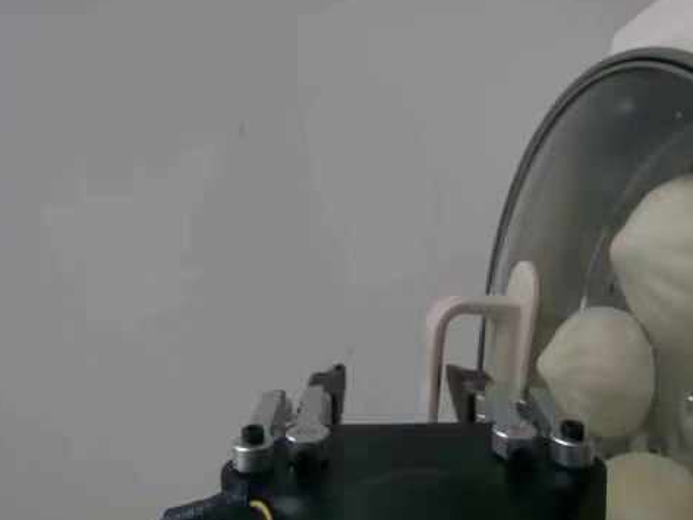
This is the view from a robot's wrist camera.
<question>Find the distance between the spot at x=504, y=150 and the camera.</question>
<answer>Approximately 51.1cm.</answer>
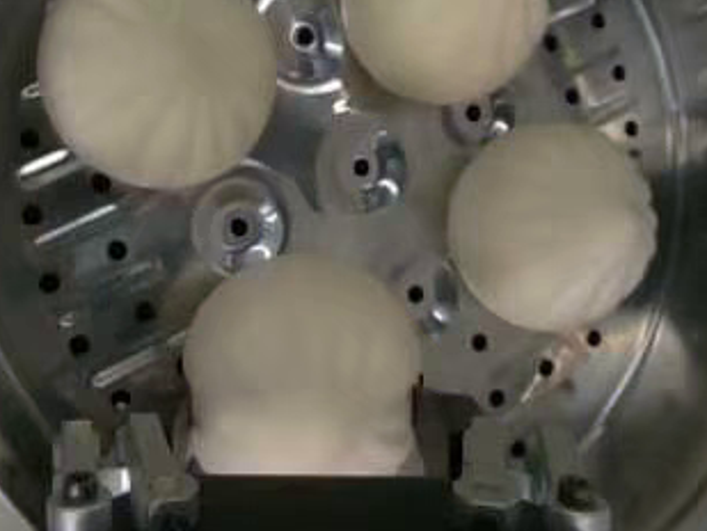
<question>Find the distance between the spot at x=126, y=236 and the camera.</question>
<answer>Approximately 25.5cm.</answer>
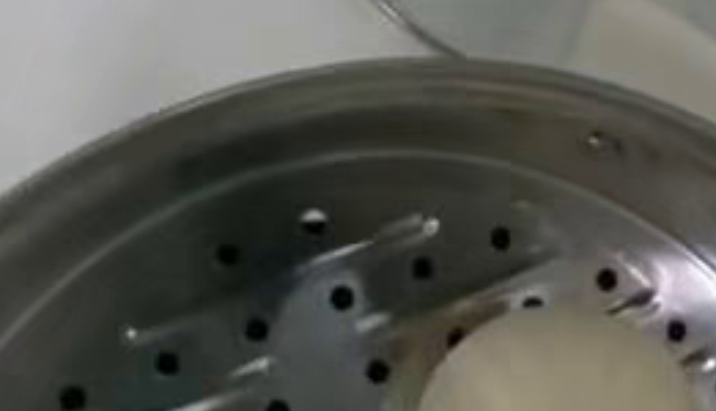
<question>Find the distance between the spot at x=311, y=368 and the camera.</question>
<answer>Approximately 25.9cm.</answer>
